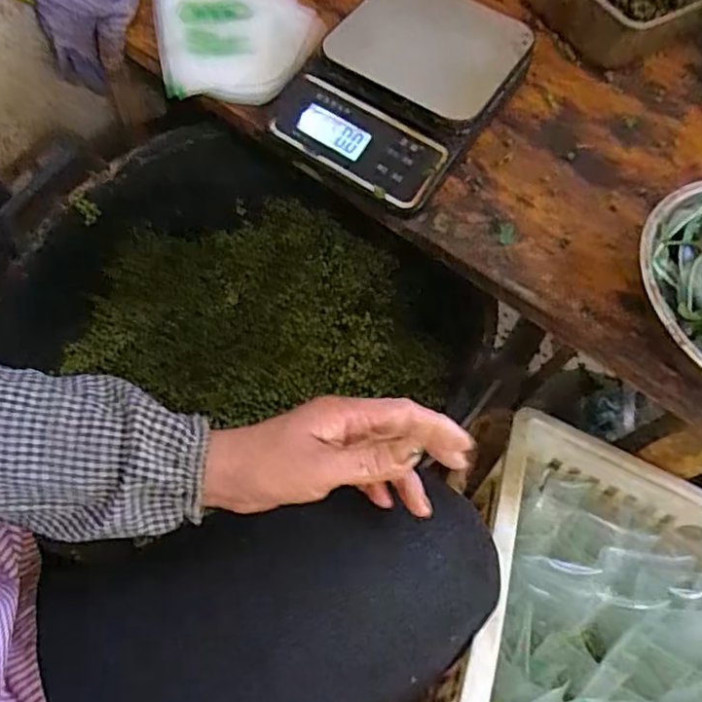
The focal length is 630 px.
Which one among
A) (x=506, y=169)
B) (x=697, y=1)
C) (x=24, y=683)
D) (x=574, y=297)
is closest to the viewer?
(x=24, y=683)

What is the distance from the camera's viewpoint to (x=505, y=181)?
54.1 centimetres

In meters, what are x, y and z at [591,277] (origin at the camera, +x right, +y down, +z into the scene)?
(0.184, -0.058, 0.501)

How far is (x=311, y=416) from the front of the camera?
34.0 cm

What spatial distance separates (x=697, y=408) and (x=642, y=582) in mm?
167

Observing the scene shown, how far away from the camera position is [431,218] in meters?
0.512

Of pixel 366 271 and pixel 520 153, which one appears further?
pixel 366 271

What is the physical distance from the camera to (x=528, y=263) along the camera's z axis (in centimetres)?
50.5

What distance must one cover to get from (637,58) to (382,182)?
303 mm

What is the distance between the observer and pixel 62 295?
2.194ft

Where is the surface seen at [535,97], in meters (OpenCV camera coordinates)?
(0.170, -0.238, 0.593)

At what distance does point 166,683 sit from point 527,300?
1.177ft

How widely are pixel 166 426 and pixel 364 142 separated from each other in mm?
299

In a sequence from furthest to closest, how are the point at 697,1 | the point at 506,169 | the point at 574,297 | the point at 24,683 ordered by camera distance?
the point at 697,1, the point at 506,169, the point at 574,297, the point at 24,683

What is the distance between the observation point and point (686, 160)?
591mm

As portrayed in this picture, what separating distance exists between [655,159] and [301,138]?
0.323 meters

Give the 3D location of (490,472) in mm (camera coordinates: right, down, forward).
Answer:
(127, 112, 602)

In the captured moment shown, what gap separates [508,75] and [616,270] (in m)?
0.186

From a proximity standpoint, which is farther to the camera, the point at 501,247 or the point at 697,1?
the point at 697,1

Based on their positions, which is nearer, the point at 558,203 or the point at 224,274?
the point at 558,203

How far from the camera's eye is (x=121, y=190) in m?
0.691

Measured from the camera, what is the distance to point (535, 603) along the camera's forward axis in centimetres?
47.6

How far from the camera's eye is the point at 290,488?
0.327 meters
